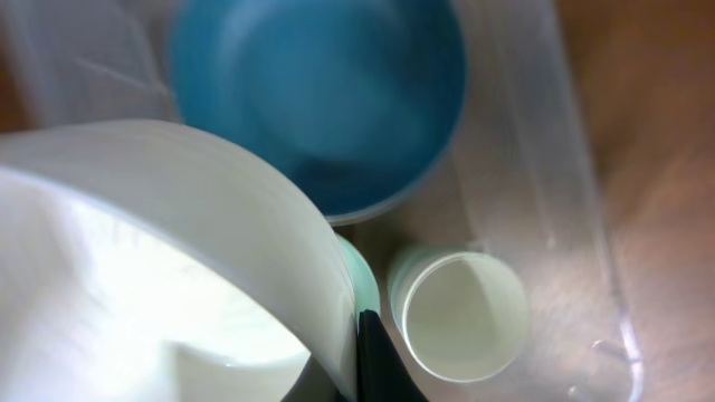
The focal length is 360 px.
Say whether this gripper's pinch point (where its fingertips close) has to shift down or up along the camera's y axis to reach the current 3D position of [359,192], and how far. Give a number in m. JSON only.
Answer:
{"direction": "up", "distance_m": 0.041}

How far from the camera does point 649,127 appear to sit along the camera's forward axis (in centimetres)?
36.4

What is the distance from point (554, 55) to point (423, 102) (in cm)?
16.4

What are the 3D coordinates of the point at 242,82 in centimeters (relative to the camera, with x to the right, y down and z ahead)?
(-9.3, -9.7, 29.2)

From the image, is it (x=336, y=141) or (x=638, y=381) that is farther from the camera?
(x=638, y=381)

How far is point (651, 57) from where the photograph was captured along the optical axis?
0.36 m

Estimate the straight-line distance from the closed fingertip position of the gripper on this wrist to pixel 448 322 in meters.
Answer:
0.18

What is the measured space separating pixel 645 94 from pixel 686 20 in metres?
0.09

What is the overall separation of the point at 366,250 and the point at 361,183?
0.07 meters

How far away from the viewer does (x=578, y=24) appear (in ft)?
1.16

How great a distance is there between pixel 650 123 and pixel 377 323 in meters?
0.42

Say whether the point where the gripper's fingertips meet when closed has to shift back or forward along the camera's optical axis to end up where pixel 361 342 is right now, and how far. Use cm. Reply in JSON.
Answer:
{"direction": "back", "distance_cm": 2.0}

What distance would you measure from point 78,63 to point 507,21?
0.39 metres

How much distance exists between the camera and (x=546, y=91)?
351mm

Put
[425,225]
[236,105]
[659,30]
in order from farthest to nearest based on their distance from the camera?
[659,30] → [425,225] → [236,105]

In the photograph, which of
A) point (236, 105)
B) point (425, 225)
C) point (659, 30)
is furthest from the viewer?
point (659, 30)

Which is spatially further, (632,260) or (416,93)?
(632,260)

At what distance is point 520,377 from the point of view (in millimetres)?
353

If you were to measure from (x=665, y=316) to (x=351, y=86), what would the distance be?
39.4cm

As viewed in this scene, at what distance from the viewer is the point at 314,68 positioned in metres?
0.30

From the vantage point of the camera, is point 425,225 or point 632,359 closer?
point 425,225

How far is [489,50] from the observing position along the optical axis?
343 millimetres

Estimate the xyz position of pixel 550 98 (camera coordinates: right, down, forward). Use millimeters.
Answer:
(187, -101, 351)

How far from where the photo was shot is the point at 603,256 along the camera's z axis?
1.185 feet

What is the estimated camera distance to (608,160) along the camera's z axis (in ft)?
1.18

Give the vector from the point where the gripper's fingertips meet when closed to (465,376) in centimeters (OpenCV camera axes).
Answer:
(6.5, 7.1, 12.1)

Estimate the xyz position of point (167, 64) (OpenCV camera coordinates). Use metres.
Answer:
(-0.164, -0.119, 0.309)
